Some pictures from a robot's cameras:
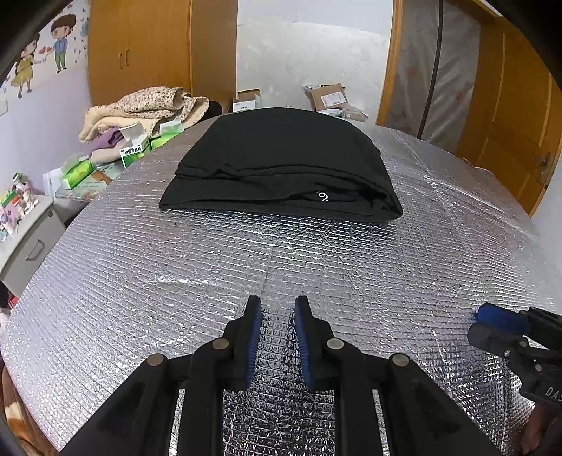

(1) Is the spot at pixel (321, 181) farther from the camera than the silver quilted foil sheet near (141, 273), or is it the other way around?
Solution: The spot at pixel (321, 181)
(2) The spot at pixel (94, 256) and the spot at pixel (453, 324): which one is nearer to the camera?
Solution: The spot at pixel (453, 324)
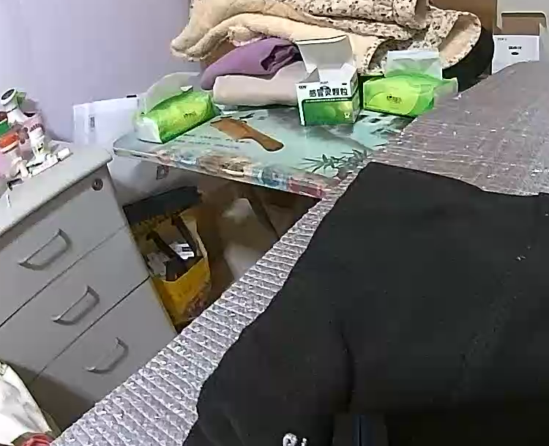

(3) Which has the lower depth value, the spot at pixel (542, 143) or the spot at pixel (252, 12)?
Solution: The spot at pixel (542, 143)
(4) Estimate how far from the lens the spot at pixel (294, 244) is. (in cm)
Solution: 22.1 centimetres
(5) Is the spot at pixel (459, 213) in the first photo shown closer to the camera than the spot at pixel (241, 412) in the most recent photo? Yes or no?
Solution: No
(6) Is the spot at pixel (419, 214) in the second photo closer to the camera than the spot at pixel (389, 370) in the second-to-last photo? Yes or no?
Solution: No
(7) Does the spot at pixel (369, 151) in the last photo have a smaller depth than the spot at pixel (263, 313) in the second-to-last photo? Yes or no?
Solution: No
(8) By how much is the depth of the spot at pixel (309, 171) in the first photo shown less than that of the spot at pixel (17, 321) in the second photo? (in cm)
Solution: 56.5 centimetres
